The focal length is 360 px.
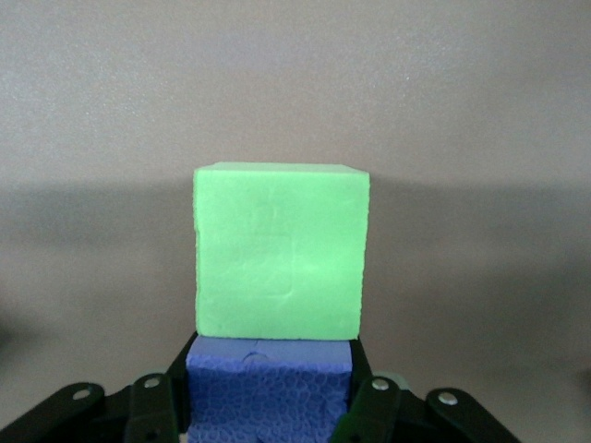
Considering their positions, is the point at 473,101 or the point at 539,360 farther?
the point at 539,360

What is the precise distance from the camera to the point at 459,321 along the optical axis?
193mm

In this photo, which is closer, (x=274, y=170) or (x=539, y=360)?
(x=274, y=170)

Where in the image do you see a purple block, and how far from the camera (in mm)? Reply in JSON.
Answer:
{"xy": [271, 392], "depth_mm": 120}

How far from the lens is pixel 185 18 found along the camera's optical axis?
0.159 m

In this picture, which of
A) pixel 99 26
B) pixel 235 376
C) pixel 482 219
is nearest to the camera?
pixel 235 376

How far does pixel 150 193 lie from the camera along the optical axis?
0.175 meters

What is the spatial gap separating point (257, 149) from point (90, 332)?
132mm

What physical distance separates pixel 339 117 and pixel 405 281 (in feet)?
0.296

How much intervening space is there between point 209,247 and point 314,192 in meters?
0.040

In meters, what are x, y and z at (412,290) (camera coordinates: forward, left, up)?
(0.189, -0.060, -0.034)

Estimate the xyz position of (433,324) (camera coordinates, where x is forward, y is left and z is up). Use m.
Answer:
(0.193, -0.073, -0.054)

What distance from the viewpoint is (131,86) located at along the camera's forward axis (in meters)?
0.164

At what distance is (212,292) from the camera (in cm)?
12.4

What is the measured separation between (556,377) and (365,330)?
0.376 ft

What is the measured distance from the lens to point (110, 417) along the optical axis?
0.341 feet

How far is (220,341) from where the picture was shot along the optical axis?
0.127 metres

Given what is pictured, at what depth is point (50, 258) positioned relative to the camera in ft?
0.593
